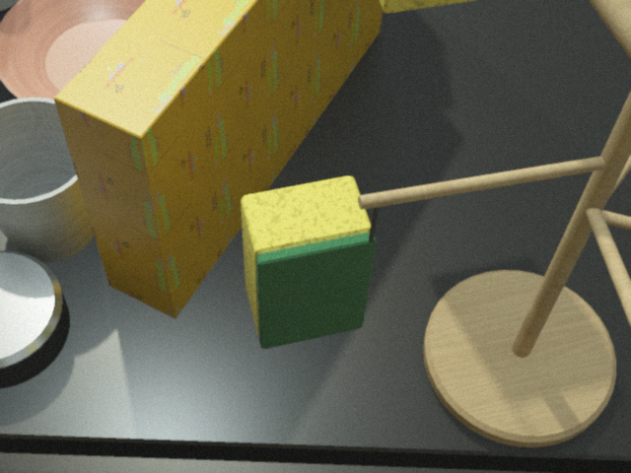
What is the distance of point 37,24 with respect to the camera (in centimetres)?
73.6

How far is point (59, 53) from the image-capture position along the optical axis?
73.1 centimetres

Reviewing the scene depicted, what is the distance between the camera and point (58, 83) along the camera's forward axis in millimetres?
714

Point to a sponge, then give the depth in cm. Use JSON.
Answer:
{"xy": [307, 260], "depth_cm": 43.0}

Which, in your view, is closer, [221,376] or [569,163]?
[569,163]

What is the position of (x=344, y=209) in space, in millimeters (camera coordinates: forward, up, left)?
(440, 13, -14)

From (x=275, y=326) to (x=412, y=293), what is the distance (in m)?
0.172

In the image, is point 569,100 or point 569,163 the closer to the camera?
point 569,163

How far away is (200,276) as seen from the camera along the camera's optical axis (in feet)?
2.017

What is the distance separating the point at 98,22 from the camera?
75.2cm

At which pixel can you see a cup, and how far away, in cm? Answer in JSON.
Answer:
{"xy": [35, 174], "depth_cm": 64.0}

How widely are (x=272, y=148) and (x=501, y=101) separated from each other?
0.200 metres

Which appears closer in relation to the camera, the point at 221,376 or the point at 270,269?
the point at 270,269

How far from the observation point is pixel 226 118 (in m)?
0.540

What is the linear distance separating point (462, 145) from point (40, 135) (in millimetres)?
306

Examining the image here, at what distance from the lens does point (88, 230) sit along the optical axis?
0.624 metres

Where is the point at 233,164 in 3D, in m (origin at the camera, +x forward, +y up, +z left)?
(0.582, 0.046, 0.052)

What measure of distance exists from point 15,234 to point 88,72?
0.533 feet

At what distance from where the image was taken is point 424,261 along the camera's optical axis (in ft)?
2.096
